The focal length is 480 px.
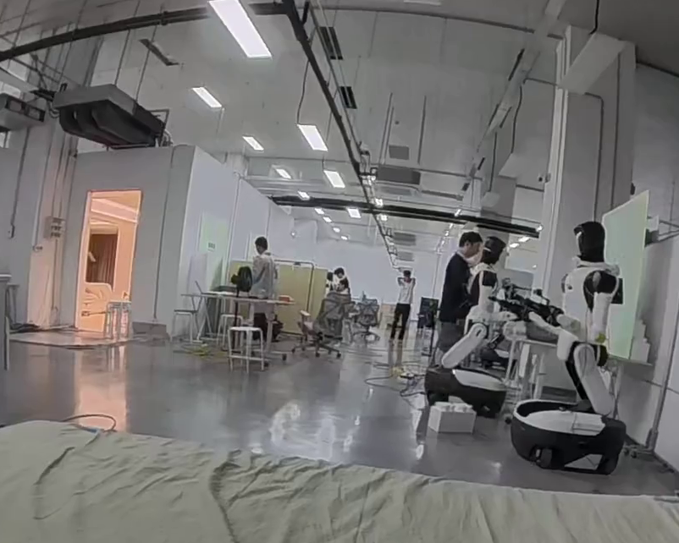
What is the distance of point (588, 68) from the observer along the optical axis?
4159mm

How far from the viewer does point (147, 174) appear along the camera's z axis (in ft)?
24.066

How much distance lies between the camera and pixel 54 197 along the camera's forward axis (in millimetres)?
7046

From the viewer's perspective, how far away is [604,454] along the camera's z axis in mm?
2482

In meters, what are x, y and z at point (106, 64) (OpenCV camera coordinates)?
(-3.517, -3.413, 6.722)

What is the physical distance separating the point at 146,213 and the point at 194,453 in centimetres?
700.4

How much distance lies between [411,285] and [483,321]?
317.8 centimetres

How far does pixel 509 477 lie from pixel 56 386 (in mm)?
3696

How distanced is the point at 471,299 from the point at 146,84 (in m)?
6.020

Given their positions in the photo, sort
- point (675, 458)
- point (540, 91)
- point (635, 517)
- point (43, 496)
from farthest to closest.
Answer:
point (540, 91), point (675, 458), point (635, 517), point (43, 496)

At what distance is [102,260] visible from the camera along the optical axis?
742.0 cm

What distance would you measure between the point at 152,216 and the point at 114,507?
23.611 ft

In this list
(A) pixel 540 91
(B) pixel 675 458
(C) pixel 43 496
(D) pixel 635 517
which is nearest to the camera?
(C) pixel 43 496

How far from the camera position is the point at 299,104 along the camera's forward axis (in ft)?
25.128

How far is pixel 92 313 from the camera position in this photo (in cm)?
700.7

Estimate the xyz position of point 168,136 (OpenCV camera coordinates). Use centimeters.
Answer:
(-277.2, -234.5, 766.7)

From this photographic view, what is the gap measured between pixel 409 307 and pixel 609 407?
4.395m

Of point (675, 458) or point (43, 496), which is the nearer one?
point (43, 496)

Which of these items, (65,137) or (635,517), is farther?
(65,137)

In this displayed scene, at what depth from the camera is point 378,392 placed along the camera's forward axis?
4.540 m

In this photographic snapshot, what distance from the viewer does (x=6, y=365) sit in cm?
227.8

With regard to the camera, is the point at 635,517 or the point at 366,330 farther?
the point at 366,330

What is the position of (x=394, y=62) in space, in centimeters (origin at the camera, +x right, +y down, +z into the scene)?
(75.8, -327.2, 713.9)
